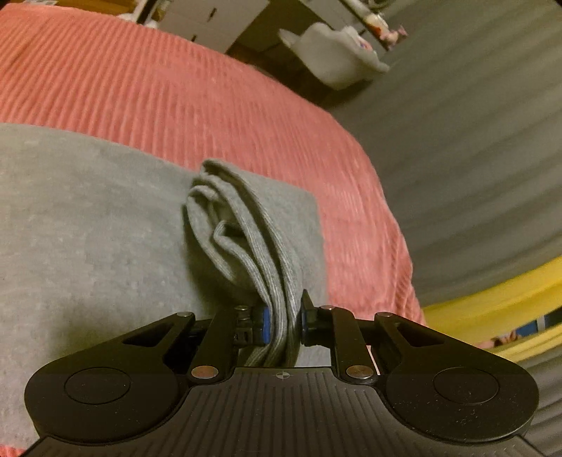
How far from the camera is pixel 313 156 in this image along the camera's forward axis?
0.445 meters

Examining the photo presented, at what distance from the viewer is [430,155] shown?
45.18 inches

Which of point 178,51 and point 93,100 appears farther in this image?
point 178,51

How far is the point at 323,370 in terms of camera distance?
6.4cm

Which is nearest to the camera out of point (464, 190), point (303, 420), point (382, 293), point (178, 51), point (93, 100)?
point (303, 420)

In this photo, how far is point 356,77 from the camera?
125.6 centimetres

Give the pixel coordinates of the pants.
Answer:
(245,246)

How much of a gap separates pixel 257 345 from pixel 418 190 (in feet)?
4.299

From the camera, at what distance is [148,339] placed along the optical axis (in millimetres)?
78

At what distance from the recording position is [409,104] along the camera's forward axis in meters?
1.240

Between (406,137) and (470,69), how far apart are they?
0.587m

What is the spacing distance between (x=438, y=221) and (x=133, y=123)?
4.102ft

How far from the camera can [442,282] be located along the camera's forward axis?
3.485 ft

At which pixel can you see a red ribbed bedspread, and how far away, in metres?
(175, 91), 0.282 metres

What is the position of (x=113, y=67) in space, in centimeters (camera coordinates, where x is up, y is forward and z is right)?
(21.4, 22.9, -21.6)

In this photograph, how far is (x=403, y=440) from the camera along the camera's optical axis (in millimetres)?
38

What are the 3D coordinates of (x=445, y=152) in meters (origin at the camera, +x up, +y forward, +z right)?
(0.421, 1.088, 0.791)

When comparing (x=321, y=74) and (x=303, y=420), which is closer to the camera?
(x=303, y=420)

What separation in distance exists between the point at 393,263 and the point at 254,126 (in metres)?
0.399
